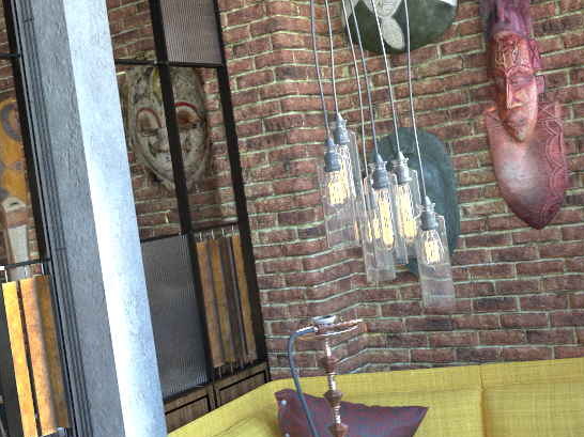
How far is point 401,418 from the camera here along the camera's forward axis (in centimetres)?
344

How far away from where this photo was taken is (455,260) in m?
3.91

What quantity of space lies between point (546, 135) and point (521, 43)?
36 centimetres

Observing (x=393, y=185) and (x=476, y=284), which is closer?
(x=393, y=185)

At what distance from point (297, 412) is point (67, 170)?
1.23m

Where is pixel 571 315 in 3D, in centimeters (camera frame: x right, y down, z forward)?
(107, 37, 369)

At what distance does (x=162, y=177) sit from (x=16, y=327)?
1837mm

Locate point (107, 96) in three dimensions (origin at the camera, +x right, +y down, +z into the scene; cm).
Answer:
(-59, -39, 299)

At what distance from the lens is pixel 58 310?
9.89 ft

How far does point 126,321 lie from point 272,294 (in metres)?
1.09

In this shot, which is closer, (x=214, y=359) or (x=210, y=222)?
(x=214, y=359)

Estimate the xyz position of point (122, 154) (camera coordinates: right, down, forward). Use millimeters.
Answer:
(-550, -208, 3023)

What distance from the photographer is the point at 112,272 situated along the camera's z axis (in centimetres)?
293

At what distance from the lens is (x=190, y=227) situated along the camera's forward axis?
3.65 m

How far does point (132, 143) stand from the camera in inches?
185

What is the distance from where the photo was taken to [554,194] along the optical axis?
3639 mm

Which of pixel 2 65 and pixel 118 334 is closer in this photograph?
pixel 118 334

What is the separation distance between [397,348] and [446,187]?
0.76 metres

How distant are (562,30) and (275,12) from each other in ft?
3.64

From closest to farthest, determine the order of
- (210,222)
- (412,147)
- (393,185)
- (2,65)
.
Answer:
(393,185) < (412,147) < (210,222) < (2,65)

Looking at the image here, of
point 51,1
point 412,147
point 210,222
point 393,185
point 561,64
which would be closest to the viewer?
point 393,185

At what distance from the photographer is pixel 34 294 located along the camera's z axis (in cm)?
296

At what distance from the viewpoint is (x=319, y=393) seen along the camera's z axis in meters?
3.84
